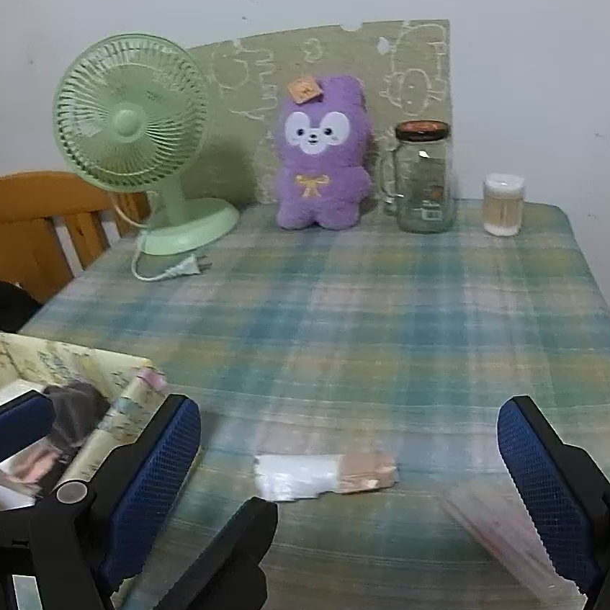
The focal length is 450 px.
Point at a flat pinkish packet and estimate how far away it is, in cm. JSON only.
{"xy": [496, 531], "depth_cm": 23.8}
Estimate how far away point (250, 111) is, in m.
0.662
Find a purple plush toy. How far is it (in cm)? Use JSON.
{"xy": [320, 156], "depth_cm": 58.3}
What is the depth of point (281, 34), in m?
0.586
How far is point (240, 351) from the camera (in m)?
0.419
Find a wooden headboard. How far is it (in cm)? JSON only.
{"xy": [20, 228], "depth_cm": 86.2}
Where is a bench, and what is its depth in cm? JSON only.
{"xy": [388, 307], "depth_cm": 45.7}
